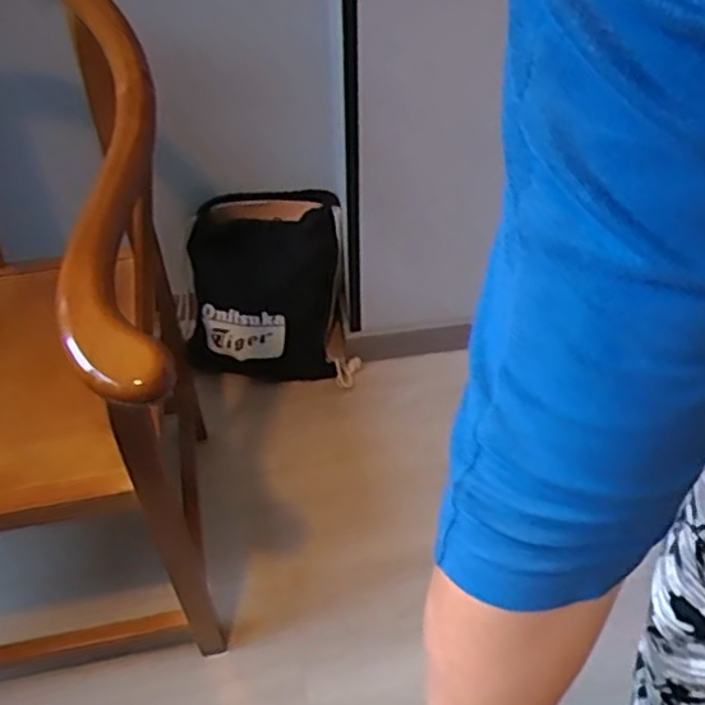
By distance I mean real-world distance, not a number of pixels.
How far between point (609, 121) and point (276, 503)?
2.980 feet

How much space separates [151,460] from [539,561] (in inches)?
25.19

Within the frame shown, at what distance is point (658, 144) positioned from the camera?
0.578 ft

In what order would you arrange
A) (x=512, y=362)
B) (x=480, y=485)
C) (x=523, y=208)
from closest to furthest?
(x=523, y=208) → (x=512, y=362) → (x=480, y=485)

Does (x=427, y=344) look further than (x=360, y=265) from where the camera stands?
Yes

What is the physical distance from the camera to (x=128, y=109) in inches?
23.68

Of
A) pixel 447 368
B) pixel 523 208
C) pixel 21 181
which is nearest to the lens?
pixel 523 208

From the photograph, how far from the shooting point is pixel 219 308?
1104mm

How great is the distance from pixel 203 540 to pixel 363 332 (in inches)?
15.76

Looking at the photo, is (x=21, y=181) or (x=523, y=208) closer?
(x=523, y=208)

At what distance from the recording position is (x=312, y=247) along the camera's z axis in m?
1.11

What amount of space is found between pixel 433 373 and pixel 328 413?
18.4cm

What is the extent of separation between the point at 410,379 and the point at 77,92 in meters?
0.61

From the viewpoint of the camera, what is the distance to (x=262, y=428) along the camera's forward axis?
1.12 meters

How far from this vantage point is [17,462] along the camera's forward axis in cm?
69.1

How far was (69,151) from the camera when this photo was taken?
1024mm

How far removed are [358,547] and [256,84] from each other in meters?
0.61

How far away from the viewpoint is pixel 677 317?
0.20 m

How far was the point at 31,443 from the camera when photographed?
0.71 meters

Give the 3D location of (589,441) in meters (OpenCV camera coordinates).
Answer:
(0.076, 0.028, 0.240)

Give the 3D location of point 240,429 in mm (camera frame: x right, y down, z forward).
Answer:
(-166, 115, 1108)

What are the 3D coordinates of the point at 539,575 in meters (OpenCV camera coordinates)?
(0.072, 0.086, 0.287)

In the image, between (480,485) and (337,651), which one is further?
(337,651)
